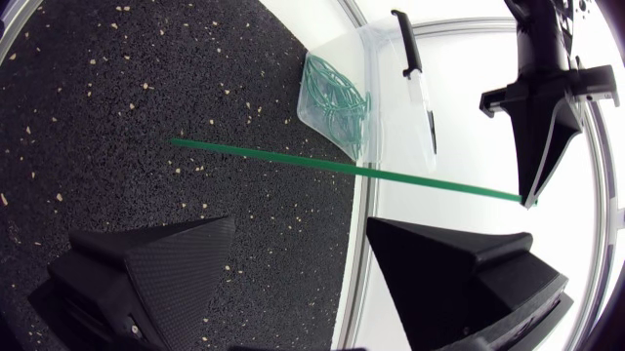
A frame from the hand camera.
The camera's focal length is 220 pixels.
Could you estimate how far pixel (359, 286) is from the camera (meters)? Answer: 0.477 m
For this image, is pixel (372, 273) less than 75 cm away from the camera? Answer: Yes
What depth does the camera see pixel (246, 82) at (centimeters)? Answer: 24.1 cm
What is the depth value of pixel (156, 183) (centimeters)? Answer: 15.5 cm
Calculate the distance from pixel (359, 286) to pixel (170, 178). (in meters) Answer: 0.494 m
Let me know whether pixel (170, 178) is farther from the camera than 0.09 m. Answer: Yes
